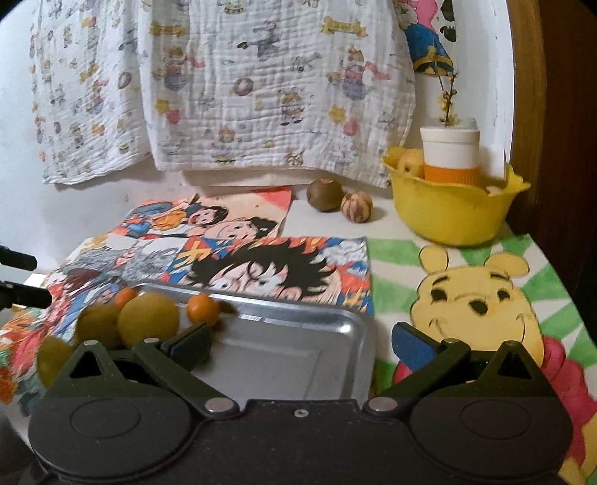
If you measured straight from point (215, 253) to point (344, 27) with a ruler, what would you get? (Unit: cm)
39.7 cm
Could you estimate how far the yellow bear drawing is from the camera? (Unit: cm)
25.7 cm
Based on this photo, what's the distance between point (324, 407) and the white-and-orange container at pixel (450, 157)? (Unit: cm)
33.5 cm
